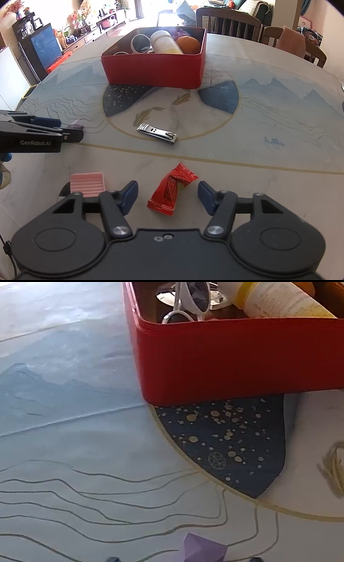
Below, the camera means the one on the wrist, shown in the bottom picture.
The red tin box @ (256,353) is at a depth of 22.8 cm.
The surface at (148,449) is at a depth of 22.1 cm.
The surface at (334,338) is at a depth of 22.8 cm.
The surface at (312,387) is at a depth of 25.9 cm.
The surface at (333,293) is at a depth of 28.7 cm.
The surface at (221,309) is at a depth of 29.4 cm.
